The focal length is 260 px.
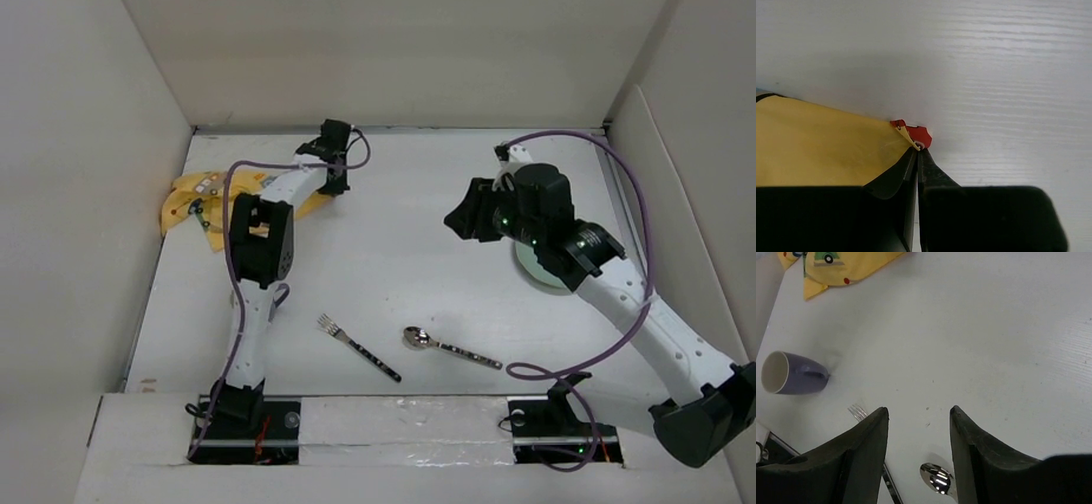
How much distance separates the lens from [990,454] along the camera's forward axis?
77mm

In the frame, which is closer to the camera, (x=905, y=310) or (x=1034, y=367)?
(x=1034, y=367)

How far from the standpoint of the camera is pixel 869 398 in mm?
489

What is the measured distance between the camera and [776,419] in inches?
24.07

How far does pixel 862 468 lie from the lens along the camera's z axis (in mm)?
85

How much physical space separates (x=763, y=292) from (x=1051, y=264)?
2.252 ft

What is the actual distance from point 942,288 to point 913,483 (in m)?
0.339

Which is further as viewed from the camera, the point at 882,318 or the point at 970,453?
the point at 882,318

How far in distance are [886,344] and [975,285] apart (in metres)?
0.192

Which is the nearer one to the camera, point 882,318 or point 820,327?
point 882,318

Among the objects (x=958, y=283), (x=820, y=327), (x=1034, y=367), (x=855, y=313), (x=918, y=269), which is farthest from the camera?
(x=820, y=327)

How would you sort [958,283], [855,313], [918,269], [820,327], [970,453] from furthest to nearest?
[820,327]
[855,313]
[918,269]
[958,283]
[970,453]

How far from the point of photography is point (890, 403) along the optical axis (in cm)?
46.6

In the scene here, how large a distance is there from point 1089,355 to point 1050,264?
5.79 inches

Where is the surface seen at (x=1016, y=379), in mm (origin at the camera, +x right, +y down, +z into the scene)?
(135, 2, 369)

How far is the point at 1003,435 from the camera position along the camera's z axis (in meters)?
0.368

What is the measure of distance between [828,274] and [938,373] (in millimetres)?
350

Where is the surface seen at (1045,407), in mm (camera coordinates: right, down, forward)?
(168, 40, 347)

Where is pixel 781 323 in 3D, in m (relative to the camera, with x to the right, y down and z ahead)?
(-0.366, -0.141, 0.652)

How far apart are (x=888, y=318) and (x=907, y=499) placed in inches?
12.92

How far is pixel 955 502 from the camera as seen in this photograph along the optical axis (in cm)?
38.8

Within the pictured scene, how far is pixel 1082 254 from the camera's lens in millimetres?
349

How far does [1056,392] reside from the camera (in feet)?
1.123
